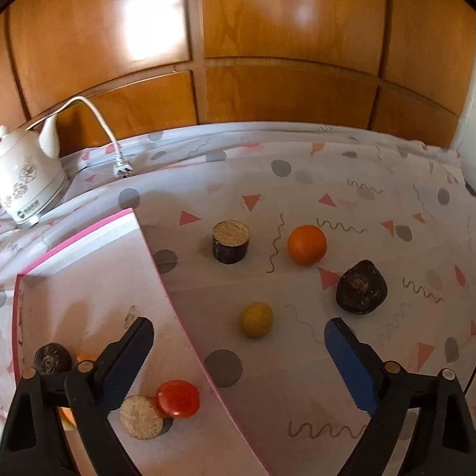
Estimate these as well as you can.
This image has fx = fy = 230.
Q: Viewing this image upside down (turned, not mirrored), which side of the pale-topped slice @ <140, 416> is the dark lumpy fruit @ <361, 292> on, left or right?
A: left
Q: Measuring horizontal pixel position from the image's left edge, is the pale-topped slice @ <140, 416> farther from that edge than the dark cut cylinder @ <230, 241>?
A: no
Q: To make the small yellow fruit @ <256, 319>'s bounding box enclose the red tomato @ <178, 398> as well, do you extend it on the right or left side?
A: left
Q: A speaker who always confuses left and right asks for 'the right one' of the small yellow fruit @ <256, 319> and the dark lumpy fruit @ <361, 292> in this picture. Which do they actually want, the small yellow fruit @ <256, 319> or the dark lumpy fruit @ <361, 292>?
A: the small yellow fruit
